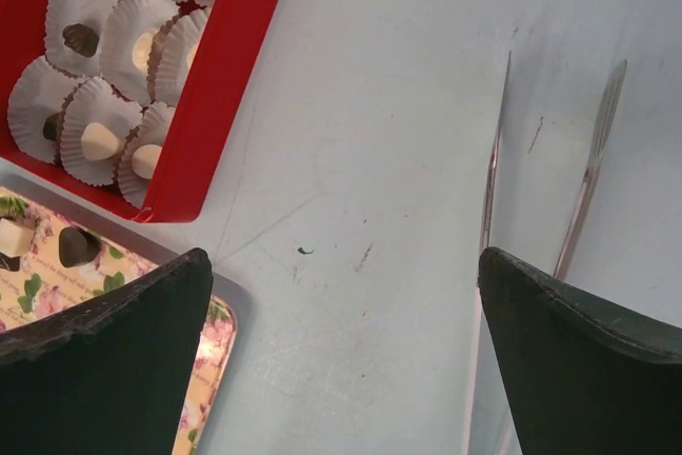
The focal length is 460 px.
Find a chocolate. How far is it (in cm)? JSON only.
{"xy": [79, 244], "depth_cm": 37.0}
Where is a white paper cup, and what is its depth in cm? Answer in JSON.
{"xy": [44, 86], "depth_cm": 40.2}
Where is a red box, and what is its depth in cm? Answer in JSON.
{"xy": [231, 15], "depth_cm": 30.6}
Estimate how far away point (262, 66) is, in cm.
35.4
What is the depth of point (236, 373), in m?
0.348
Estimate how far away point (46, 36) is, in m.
0.388
